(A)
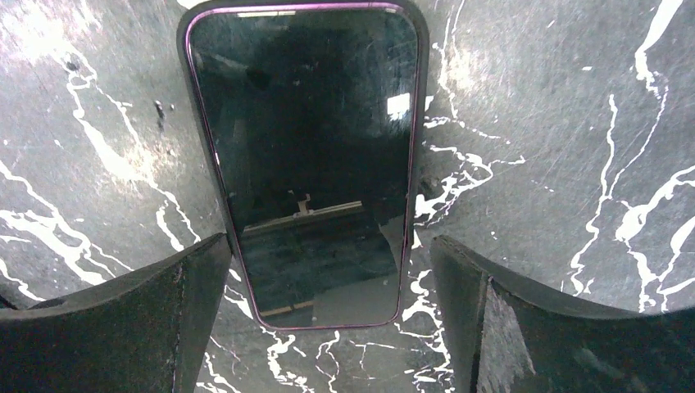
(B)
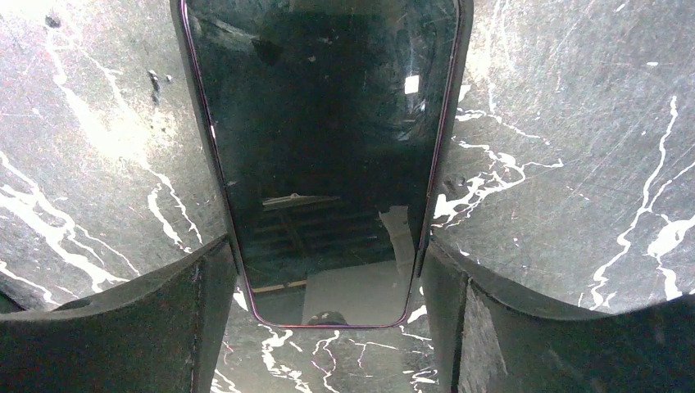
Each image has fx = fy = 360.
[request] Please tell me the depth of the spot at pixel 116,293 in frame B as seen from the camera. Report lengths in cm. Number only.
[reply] 8.4
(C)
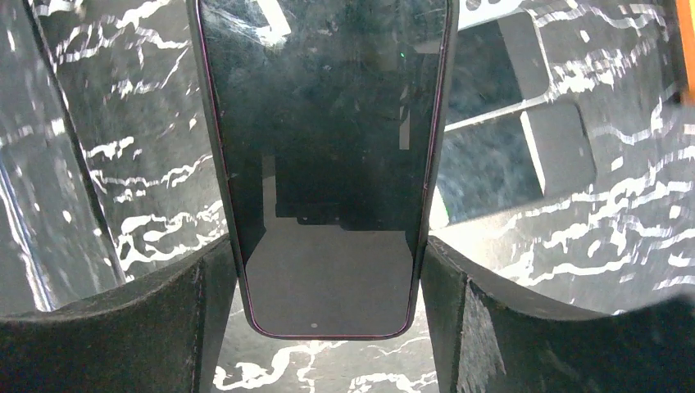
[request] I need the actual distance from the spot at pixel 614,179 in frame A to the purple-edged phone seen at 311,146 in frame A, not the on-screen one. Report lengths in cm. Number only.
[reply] 12.8
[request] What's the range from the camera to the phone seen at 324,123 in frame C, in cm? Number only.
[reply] 10.8
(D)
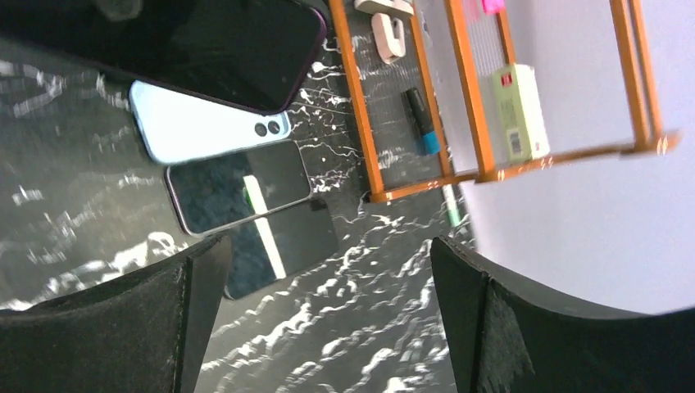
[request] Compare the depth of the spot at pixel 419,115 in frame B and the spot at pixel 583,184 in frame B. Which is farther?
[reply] spot at pixel 583,184 in frame B
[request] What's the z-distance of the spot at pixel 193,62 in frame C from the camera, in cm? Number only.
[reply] 28.4
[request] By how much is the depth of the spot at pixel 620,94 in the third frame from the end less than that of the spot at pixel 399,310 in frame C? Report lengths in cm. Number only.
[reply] 3.4
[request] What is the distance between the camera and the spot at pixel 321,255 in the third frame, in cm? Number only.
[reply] 13.2
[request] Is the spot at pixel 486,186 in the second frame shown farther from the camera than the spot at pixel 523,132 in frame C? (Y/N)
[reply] N
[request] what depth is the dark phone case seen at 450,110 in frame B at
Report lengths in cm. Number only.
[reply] 10.7
